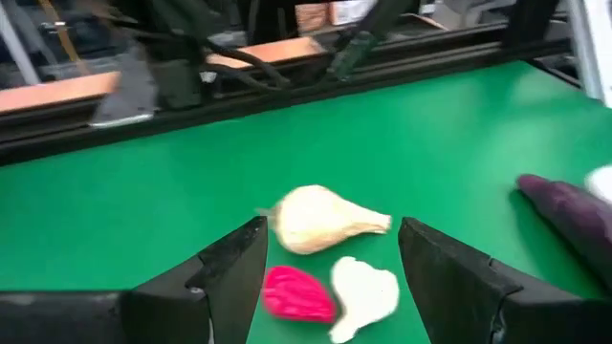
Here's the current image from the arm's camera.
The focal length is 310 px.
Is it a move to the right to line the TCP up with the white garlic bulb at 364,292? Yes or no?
Yes
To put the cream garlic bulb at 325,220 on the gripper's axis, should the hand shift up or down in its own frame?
Down
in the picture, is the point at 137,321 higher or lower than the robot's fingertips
Lower
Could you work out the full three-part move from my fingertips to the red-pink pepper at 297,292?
16 mm to the left, 55 mm down, 30 mm forward
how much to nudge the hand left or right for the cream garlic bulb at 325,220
1 mm to the left
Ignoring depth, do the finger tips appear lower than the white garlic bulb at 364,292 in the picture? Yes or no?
No
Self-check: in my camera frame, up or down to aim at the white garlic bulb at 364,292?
Down
